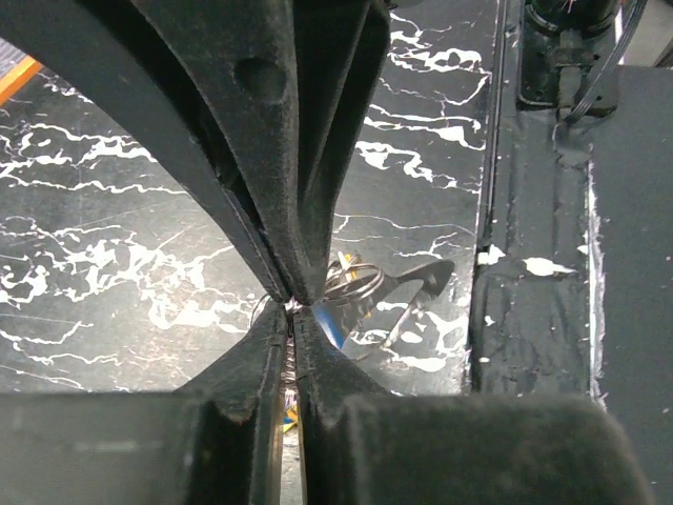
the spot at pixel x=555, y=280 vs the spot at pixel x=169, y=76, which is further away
the spot at pixel x=555, y=280
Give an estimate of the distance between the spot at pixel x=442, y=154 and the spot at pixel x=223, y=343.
about 213 millimetres
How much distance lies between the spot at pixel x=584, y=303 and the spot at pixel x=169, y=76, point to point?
about 299 millimetres
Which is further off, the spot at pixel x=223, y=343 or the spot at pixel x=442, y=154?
the spot at pixel x=442, y=154
